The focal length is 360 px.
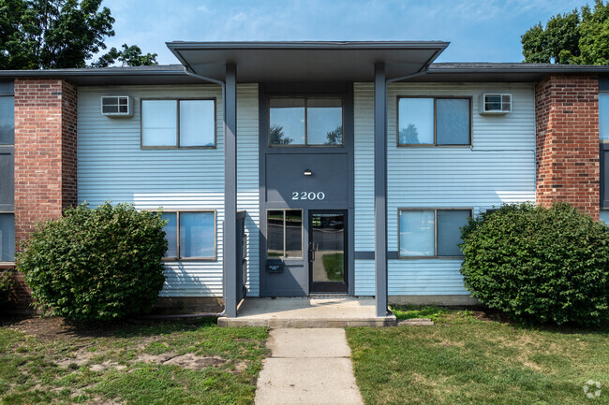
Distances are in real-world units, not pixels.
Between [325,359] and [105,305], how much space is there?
384 centimetres

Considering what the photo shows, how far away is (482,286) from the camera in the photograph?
22.3 feet

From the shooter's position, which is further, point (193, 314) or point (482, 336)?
point (193, 314)

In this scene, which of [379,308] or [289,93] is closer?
[379,308]

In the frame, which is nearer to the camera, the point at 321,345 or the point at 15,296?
the point at 321,345

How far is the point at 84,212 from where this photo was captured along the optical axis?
6840 mm

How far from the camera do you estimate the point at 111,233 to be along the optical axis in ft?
21.0

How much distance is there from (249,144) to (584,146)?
7.08 meters

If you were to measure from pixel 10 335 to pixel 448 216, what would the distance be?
8762 mm

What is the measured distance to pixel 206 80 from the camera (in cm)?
750

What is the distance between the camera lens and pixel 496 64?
336 inches

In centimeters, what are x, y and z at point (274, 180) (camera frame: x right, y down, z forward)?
(-68, -48, 811)

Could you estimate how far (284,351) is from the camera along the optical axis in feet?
18.1

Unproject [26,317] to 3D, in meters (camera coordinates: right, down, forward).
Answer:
(-5.65, 2.34, 7.38)

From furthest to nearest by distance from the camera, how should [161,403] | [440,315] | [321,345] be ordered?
[440,315]
[321,345]
[161,403]

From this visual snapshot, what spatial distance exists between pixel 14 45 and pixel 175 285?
16.3 m

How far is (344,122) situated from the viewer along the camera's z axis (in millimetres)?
8102

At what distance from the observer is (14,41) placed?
16.6 meters

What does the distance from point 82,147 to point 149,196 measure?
1864 millimetres

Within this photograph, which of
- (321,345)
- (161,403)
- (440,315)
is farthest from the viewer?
(440,315)

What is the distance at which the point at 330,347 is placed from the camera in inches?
223

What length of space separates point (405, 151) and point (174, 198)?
5.25m

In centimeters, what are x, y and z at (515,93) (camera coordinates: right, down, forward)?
(473, -246, 812)
